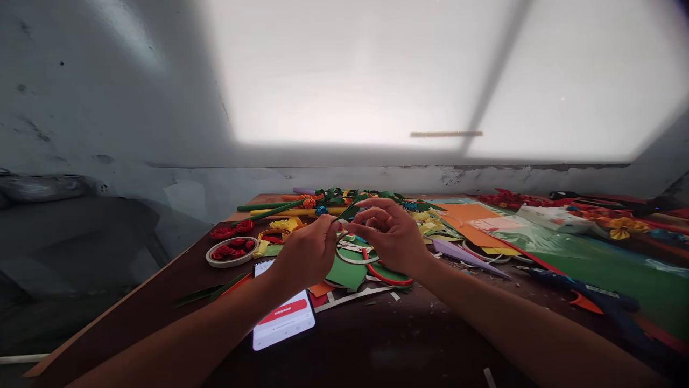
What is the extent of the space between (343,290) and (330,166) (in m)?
0.580

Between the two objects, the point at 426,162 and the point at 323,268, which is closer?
the point at 323,268

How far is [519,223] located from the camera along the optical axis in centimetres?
50.5

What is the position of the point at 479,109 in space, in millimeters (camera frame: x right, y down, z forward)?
(494, -417, 633)

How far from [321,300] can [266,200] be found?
20.08 inches

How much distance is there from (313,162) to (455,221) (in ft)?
1.882

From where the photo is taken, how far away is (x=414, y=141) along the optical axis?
0.684m

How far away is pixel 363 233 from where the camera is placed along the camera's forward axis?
0.223 metres

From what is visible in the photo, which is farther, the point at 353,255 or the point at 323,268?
the point at 353,255

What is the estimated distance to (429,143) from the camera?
0.697 meters

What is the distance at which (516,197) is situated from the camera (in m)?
0.660

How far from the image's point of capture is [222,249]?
0.342m

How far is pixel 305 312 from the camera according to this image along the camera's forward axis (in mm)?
224

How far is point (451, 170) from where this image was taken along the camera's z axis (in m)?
0.792

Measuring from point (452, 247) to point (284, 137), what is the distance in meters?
0.705

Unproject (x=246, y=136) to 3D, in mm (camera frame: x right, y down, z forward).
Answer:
(-380, -281, 636)

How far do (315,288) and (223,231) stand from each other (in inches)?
11.04

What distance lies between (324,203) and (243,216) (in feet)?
0.856

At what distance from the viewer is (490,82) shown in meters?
0.581

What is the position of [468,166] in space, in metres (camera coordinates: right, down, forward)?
(0.571, -0.164, 0.795)

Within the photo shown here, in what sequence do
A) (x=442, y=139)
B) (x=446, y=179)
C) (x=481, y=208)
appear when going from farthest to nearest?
1. (x=446, y=179)
2. (x=442, y=139)
3. (x=481, y=208)

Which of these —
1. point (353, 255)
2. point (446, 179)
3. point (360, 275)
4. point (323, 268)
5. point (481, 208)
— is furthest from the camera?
point (446, 179)
